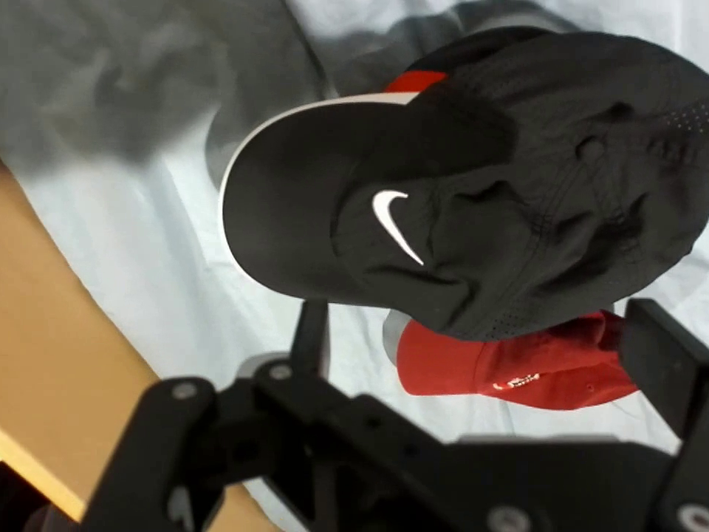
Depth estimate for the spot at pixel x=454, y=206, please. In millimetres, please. 299 mm.
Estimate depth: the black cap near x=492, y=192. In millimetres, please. 298 mm.
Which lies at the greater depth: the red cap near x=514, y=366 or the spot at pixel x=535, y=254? The red cap near x=514, y=366.
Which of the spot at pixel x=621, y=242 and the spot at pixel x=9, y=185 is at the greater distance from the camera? The spot at pixel x=9, y=185.
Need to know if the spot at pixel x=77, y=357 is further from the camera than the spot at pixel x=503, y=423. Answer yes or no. No.
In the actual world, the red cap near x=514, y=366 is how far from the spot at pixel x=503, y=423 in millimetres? 223 mm.
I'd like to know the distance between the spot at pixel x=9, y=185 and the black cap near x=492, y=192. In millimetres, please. 329 mm.
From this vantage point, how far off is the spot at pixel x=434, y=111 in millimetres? 290 mm.
